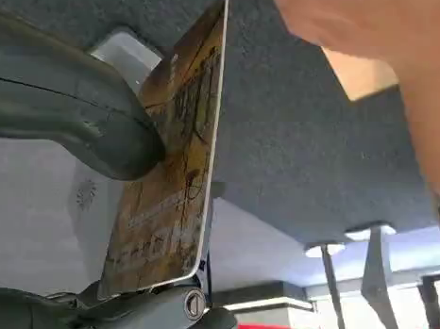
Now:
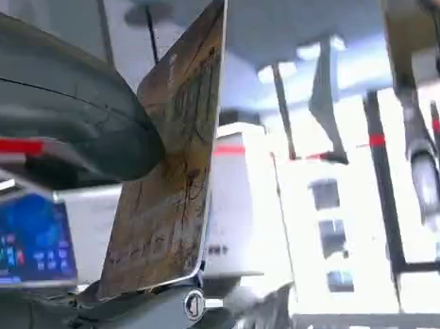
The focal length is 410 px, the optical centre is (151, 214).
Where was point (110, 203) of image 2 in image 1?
out of view
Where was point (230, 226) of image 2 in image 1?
out of view
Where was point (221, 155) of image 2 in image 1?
out of view
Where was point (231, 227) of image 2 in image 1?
out of view
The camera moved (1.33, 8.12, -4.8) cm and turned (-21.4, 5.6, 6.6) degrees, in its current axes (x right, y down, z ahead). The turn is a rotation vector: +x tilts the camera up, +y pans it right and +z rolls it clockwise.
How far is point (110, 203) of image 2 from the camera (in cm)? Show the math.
Same point in image 1: out of view, so can't triangulate
Estimated depth ≈ 531.0 cm
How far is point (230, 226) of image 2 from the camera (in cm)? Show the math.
Same point in image 1: out of view, so can't triangulate
Estimated depth ≈ 488.3 cm
